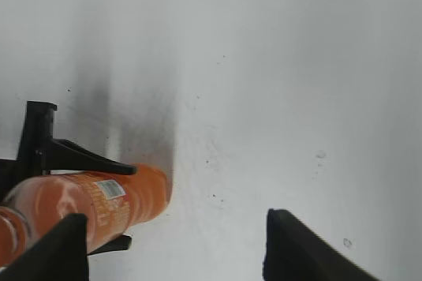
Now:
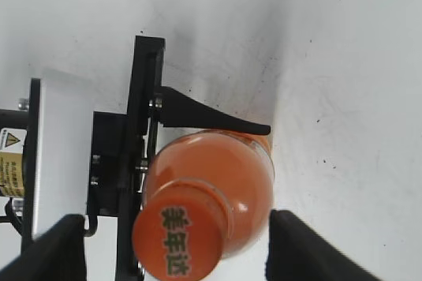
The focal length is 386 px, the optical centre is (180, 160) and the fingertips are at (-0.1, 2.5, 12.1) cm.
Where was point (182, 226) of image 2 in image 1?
out of view
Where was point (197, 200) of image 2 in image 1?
out of view
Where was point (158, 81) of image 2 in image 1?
[47, 134]
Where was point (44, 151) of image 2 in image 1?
out of view
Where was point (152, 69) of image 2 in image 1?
[42, 125]
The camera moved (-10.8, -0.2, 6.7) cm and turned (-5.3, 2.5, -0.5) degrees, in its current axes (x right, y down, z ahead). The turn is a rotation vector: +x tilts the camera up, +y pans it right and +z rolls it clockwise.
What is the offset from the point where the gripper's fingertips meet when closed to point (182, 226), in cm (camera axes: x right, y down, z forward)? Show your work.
Match in image 1: out of view, so can't triangulate
Depth ≈ 11.7 cm
Right of the camera = (x - centre x) × depth / focal length = (182 - 180) × 11.7 / 386 = 0.1 cm
Down from the camera = (y - centre y) × depth / focal length = (226 - 160) × 11.7 / 386 = 2.0 cm
From the fingertips = (right, down, depth) - fingertips = (0.1, 2.0, 11.7) - (-0.1, 2.5, 12.1) = (0.2, -0.5, -0.4) cm
Between the fingers? yes
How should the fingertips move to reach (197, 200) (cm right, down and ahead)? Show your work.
Match in image 1: out of view, so can't triangulate
Depth ≈ 11.9 cm
Right of the camera = (x - centre x) × depth / focal length = (197 - 180) × 11.9 / 386 = 0.5 cm
Down from the camera = (y - centre y) × depth / focal length = (200 - 160) × 11.9 / 386 = 1.2 cm
From the fingertips = (right, down, depth) - fingertips = (0.5, 1.2, 11.9) - (-0.1, 2.5, 12.1) = (0.6, -1.3, -0.2) cm
Between the fingers? maybe
